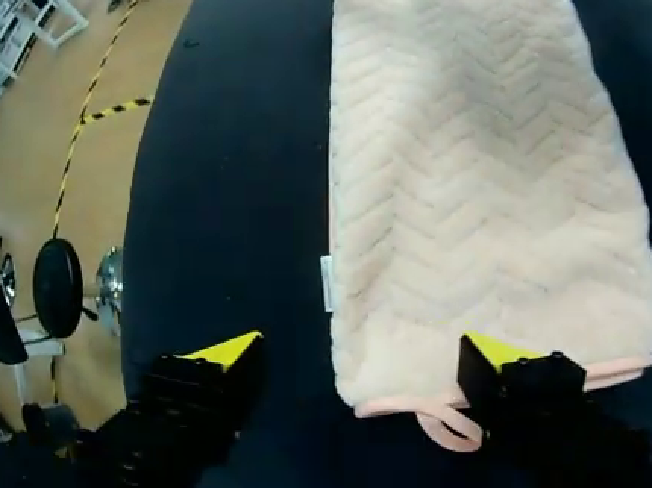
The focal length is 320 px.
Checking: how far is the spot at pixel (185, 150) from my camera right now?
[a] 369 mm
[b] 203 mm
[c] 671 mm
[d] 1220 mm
b
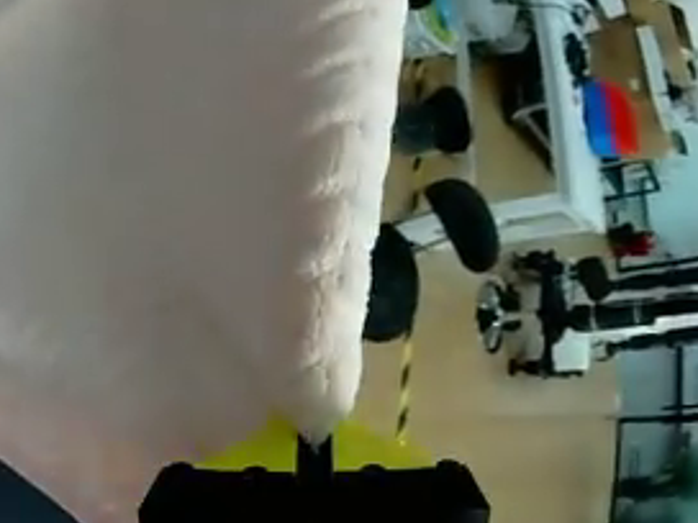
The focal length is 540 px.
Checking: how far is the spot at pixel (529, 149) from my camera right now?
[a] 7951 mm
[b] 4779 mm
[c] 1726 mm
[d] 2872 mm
d
